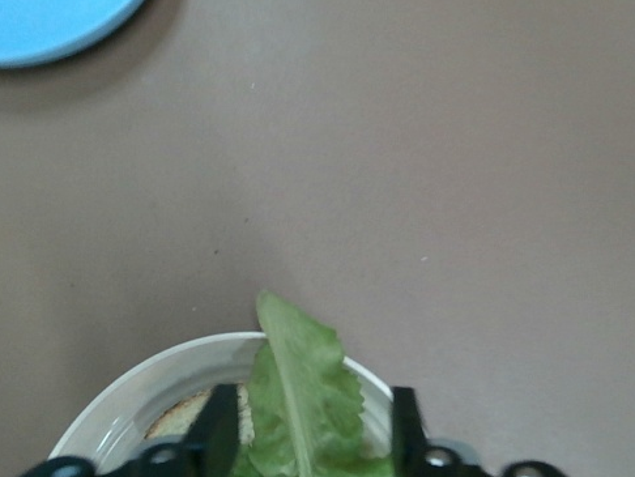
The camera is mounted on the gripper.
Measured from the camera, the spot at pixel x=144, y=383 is 26 centimeters away.
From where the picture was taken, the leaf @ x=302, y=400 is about 23 centimeters away.
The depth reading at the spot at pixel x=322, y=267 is 29 centimeters.
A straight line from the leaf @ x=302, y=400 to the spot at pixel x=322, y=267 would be 8 centimeters long.
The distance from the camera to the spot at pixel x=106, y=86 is 34 centimeters.
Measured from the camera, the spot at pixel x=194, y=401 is 26 centimeters away.
